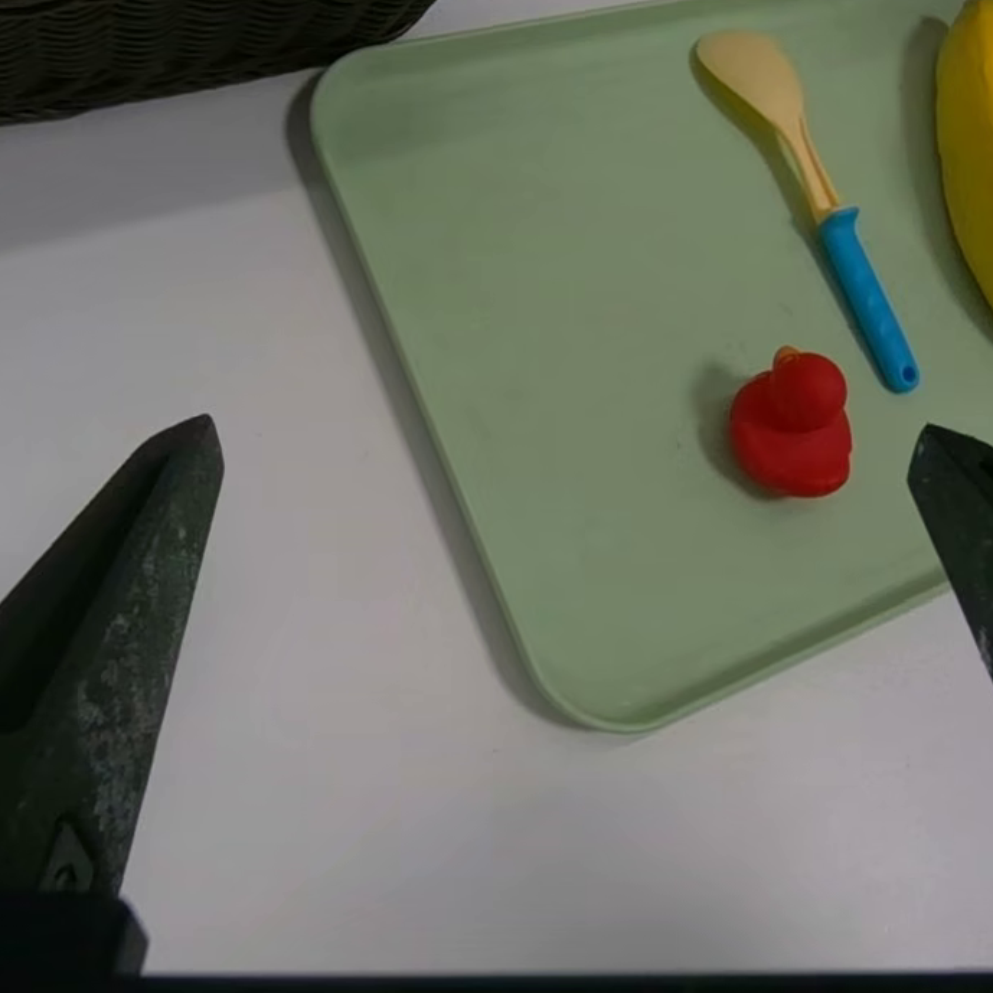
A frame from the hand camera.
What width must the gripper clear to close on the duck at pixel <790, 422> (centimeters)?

I'd estimate 4.3 cm.

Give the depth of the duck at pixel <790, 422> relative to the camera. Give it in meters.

About 0.324 m.

